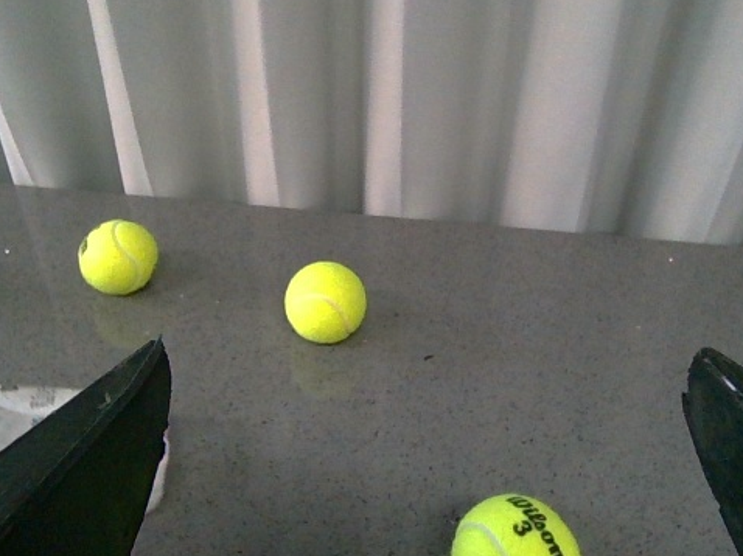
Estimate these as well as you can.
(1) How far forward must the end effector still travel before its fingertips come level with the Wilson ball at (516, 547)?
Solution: The Wilson ball at (516, 547) is 10.5 centimetres ahead.
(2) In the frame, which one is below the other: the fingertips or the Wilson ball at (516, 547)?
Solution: In the frame, the Wilson ball at (516, 547) is below the fingertips.
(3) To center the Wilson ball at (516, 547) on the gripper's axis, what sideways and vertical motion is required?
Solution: Go 6.5 centimetres to the right and 21.8 centimetres down.
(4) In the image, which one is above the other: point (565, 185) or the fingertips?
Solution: In the image, point (565, 185) is above the fingertips.
